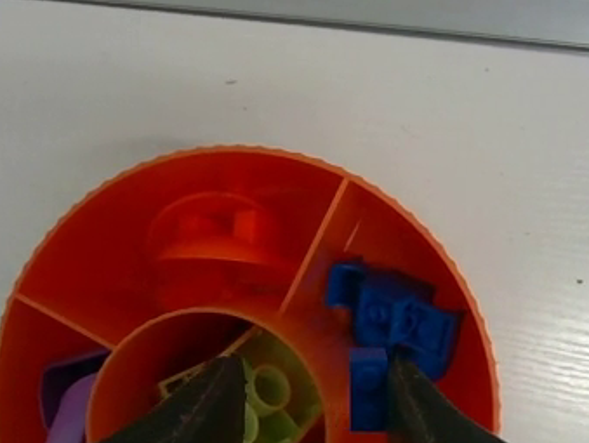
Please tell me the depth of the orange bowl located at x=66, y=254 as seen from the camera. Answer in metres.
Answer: 0.207 metres
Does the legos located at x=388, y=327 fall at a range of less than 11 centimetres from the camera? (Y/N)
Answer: N
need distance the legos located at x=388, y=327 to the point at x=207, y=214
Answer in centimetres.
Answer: 6.9 centimetres
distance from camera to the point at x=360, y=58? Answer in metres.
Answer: 0.285 metres
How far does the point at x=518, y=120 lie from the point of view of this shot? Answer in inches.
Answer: 10.7 inches
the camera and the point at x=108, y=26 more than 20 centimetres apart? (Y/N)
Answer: Y
